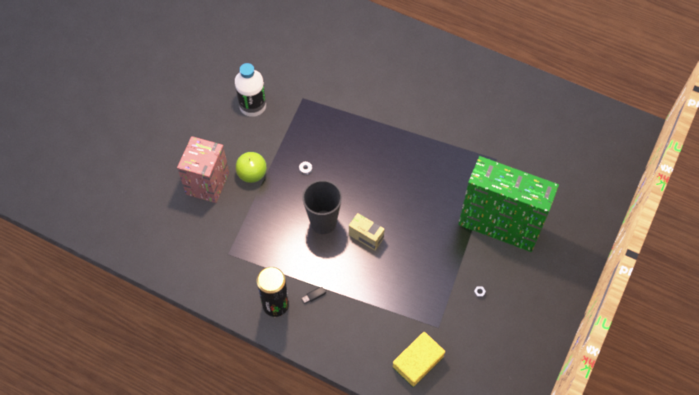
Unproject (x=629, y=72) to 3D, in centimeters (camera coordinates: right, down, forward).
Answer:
(95.6, -42.9, 313.3)

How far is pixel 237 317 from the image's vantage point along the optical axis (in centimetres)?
180.9

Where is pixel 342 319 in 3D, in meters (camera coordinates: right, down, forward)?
(-0.014, 0.241, 1.807)

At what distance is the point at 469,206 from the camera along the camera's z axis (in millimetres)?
1817

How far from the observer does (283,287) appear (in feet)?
5.607

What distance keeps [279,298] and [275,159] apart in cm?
37.1

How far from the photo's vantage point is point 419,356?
1.735m

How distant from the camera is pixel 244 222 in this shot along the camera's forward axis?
190.6cm

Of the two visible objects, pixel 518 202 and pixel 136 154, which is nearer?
pixel 518 202

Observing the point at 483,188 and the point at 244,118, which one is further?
the point at 244,118

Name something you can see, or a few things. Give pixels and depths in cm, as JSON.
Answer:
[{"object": "bottle", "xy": [250, 90], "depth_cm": 194.3}, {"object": "box", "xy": [507, 203], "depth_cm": 174.9}]

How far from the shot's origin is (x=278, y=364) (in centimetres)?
265.0

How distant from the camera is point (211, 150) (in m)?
1.853

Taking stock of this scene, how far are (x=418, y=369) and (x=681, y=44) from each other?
6.500ft

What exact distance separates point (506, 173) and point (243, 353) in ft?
3.962

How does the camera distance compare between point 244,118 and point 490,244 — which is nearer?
point 490,244

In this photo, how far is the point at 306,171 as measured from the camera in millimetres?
1952

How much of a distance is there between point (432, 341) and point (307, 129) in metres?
0.559
